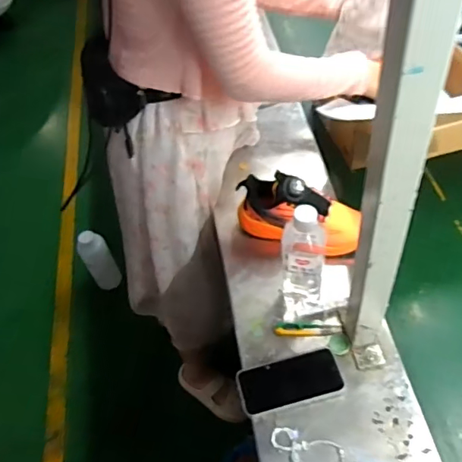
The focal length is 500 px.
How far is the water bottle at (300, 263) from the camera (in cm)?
75.4
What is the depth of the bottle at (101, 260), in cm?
171.8
